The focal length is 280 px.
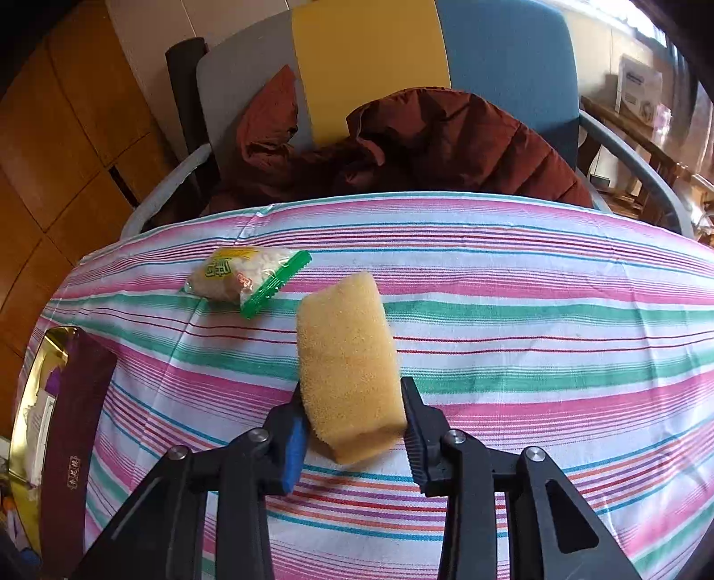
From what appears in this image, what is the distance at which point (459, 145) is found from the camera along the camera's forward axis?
297 millimetres

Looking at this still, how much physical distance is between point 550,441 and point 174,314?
287mm

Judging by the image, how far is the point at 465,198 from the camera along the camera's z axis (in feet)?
0.715

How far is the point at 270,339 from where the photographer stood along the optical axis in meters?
0.169

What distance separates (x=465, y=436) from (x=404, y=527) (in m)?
0.066

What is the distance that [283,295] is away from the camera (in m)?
0.188

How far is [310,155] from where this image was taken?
44.7 cm

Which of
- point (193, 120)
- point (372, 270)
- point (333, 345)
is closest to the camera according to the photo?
point (333, 345)

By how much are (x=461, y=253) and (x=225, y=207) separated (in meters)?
0.588

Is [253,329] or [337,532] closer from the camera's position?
[337,532]

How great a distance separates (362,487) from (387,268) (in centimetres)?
13.6

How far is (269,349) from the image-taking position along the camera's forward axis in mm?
165

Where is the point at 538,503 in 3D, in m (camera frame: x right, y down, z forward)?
(0.046, 0.048, 0.044)

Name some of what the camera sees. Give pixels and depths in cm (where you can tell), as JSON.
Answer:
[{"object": "striped tablecloth", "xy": [536, 312], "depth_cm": 14.5}, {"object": "sponge", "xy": [346, 362], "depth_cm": 9.2}, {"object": "chair", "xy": [504, 58]}, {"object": "small snack packet", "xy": [243, 277], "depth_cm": 16.4}, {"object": "dark red jacket", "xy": [446, 147], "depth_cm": 30.8}]

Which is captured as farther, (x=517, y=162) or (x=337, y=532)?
(x=517, y=162)

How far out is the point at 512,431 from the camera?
113 millimetres

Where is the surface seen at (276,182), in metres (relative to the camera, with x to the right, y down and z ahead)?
(-0.148, -0.244, 0.462)

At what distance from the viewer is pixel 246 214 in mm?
279
